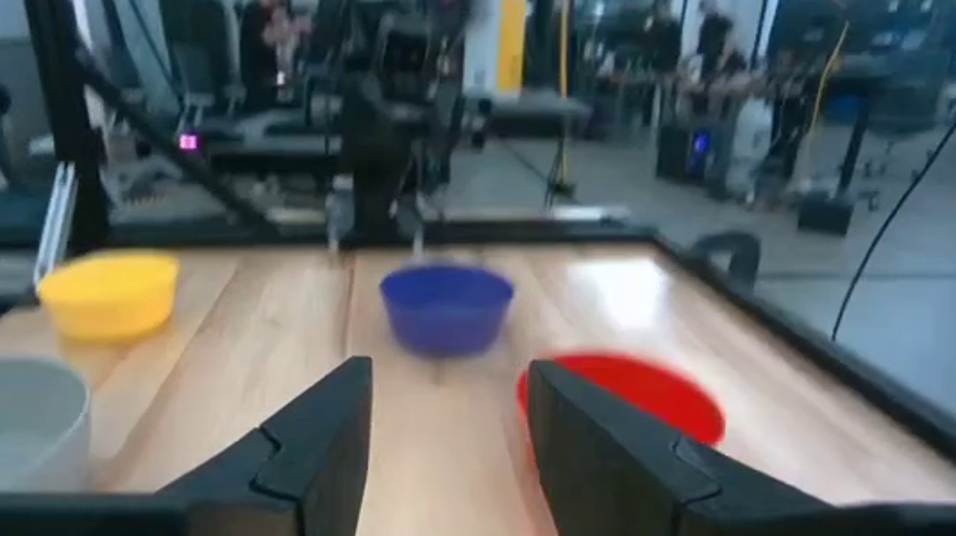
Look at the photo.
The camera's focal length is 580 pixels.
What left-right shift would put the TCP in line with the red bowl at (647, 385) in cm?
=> right by 15.0 cm
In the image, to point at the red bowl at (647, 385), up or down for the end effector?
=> down
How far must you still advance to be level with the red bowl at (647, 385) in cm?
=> approximately 24.4 cm
